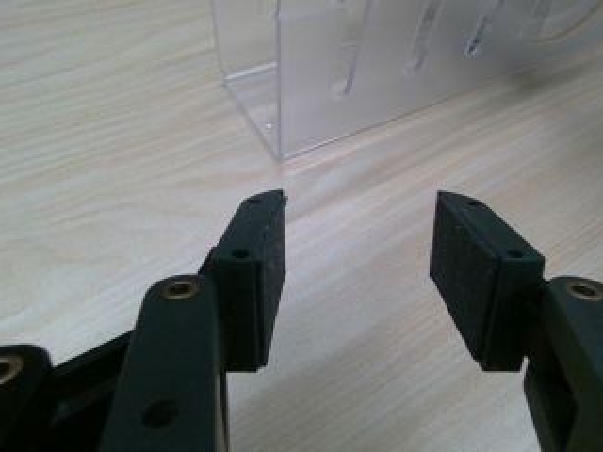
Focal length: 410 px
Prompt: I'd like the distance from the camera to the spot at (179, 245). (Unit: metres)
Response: 0.164 metres from the camera.

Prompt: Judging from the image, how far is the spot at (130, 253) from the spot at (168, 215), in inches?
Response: Close to 0.8 inches.

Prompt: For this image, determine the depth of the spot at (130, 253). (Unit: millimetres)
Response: 161 millimetres.

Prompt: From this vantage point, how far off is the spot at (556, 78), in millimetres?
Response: 237 millimetres, roughly.

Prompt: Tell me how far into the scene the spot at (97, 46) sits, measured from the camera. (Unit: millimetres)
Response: I'd say 230 millimetres.

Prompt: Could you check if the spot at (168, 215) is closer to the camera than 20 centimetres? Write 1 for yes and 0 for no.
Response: 1

